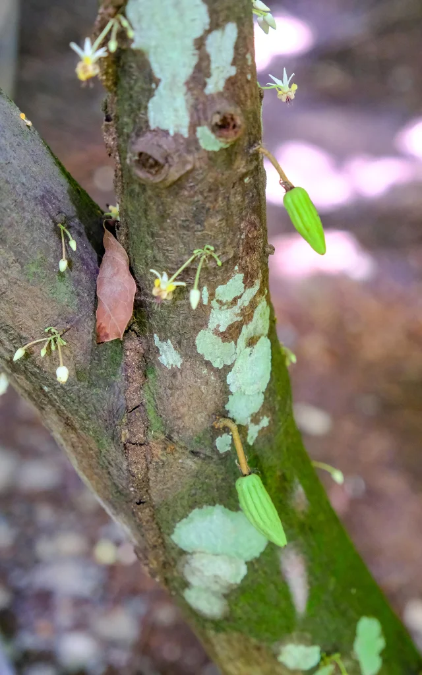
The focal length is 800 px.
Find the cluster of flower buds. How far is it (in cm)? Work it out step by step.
Location: (172, 284)
Edges: (157, 298), (215, 253)
Size in the image = sqrt((215 - 157)^2 + (298 - 253)^2) = 73 px
Physical size ≈ 3.2 cm
Distance from the camera = focal length * physical size / size in the image = 800 * 3.2 / 73 = 35.1 cm
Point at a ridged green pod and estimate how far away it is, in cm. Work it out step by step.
Location: (260, 508)
Edges: (242, 476), (281, 545)
Size in the image = sqrt((281 - 242)^2 + (545 - 476)^2) = 79 px
Physical size ≈ 3.8 cm
Distance from the camera = focal length * physical size / size in the image = 800 * 3.8 / 79 = 38.5 cm
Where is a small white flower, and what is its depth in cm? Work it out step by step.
Location: (88, 59)
Edges: (84, 81), (89, 38)
Size in the image = sqrt((89 - 84)^2 + (81 - 38)^2) = 43 px
Physical size ≈ 1.6 cm
Distance from the camera = focal length * physical size / size in the image = 800 * 1.6 / 43 = 29.8 cm
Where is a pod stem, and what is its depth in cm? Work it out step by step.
Location: (236, 441)
Edges: (223, 417), (248, 474)
Size in the image = sqrt((248 - 223)^2 + (474 - 417)^2) = 62 px
Physical size ≈ 3.0 cm
Distance from the camera = focal length * physical size / size in the image = 800 * 3.0 / 62 = 38.7 cm
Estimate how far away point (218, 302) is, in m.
0.358
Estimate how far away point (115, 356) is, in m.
0.381
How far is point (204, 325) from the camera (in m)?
0.362
